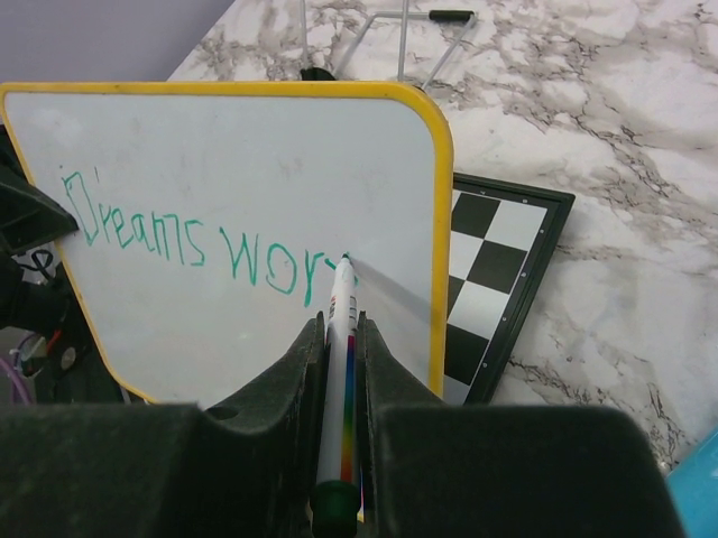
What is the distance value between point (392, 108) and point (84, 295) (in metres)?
0.350

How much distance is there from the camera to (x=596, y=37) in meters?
0.382

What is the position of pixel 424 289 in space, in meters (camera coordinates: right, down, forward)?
(0.026, 0.008, 0.187)

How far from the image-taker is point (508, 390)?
1.023 ft

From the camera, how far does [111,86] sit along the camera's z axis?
0.234 metres

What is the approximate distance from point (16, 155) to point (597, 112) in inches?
18.91

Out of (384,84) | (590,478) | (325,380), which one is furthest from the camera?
(384,84)

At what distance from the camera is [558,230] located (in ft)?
1.040

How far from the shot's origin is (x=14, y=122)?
0.316 m

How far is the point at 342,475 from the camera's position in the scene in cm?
8.5

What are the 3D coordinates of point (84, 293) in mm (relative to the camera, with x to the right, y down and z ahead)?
(-243, 19, 383)

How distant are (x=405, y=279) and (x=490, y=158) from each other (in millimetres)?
243

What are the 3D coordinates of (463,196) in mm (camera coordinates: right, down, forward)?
(84, -62, 364)

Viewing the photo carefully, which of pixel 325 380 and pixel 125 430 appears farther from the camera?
pixel 325 380

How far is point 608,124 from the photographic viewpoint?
348mm

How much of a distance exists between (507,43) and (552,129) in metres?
0.119

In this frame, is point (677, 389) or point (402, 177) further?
point (677, 389)

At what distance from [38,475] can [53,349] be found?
0.703m

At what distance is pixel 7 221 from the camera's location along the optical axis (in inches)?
14.02

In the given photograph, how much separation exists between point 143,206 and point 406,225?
0.185 metres

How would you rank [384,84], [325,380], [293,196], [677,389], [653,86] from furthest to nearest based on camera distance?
[653,86], [677,389], [293,196], [384,84], [325,380]

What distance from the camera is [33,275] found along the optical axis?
26.11 inches
